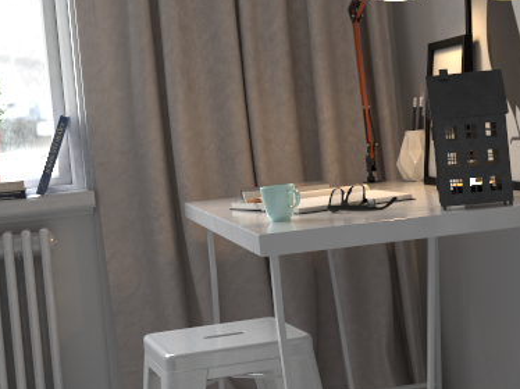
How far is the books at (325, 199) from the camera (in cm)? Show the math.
Edges: (230, 204), (411, 194)
True size ≈ 38.1 cm
Apparent size = √((411 - 230)² + (204 - 194)²) = 181 px
Focal length ≈ 1230 px
Distance = focal length × true size / apparent size = 1230 × 38.1 / 181 = 258.9 cm
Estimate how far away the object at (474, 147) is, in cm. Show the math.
Edges: (465, 72), (478, 204)
True size ≈ 23.9 cm
Apparent size = √((478 - 465)² + (204 - 72)²) = 133 px
Distance = focal length × true size / apparent size = 1230 × 23.9 / 133 = 221.0 cm
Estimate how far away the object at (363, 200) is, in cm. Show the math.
Edges: (328, 198), (398, 197)
True size ≈ 13.3 cm
Apparent size = √((398 - 328)² + (198 - 197)²) = 70 px
Distance = focal length × true size / apparent size = 1230 × 13.3 / 70 = 233.7 cm
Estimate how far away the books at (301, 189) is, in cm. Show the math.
Edges: (240, 195), (331, 188)
True size ≈ 22.0 cm
Apparent size = √((331 - 240)² + (195 - 188)²) = 91 px
Distance = focal length × true size / apparent size = 1230 × 22.0 / 91 = 297.4 cm
